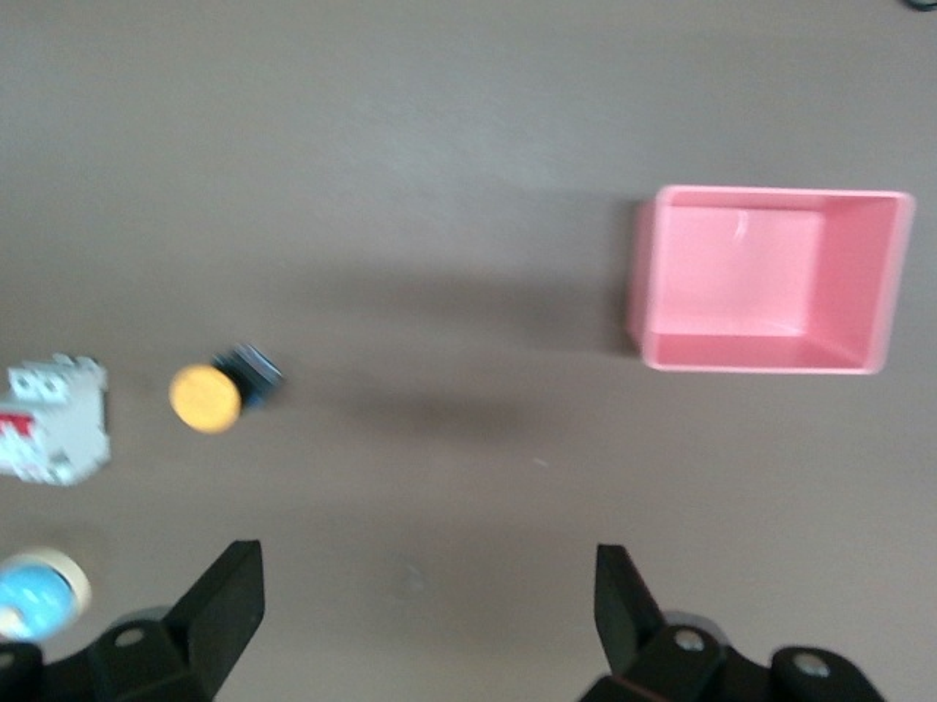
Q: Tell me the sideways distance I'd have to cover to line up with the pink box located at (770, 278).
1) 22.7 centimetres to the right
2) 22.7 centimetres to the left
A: 1) 22.7 centimetres to the right
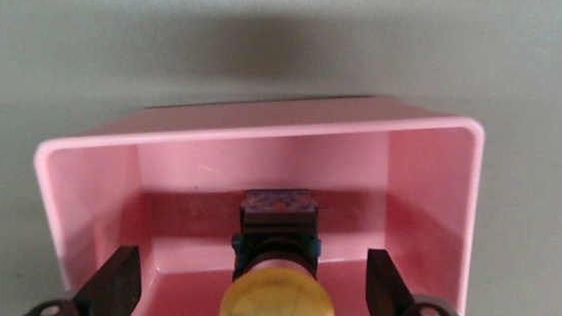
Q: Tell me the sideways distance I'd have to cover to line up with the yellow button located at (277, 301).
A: 0.9 centimetres to the right
